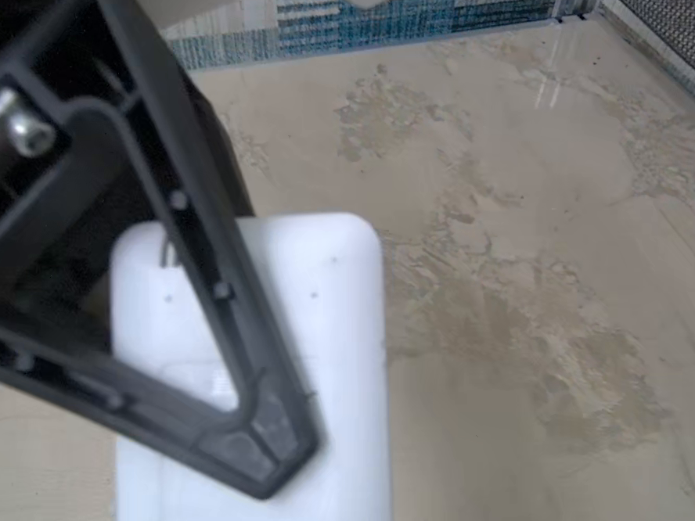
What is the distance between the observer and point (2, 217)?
0.310 feet

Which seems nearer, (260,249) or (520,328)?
(260,249)

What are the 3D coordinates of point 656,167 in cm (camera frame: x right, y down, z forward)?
(25.8, -7.0, 44.8)

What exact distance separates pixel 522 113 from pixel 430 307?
0.236 metres

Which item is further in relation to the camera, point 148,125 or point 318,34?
point 318,34

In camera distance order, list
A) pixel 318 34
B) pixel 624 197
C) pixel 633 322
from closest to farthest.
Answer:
pixel 633 322 < pixel 624 197 < pixel 318 34

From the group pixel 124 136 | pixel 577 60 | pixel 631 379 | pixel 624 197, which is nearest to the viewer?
pixel 124 136

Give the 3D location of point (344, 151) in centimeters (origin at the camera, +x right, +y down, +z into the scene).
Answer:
(-0.2, -8.1, 45.2)

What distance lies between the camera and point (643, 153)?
1.505 ft

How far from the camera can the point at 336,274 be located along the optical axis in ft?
0.328

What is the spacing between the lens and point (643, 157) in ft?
1.498

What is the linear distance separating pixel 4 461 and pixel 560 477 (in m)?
0.297

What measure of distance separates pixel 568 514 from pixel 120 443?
0.242m

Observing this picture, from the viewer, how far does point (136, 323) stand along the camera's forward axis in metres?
0.100

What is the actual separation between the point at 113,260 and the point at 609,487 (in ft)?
0.893

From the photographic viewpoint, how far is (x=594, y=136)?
475 millimetres

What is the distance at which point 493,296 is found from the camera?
353mm

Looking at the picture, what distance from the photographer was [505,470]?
0.898ft

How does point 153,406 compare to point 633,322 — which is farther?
point 633,322

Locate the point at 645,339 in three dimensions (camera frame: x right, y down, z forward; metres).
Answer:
(0.191, 0.049, 0.332)

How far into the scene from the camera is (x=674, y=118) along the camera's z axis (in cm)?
49.5

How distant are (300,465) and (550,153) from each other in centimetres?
42.3

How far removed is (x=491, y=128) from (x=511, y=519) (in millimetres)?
321
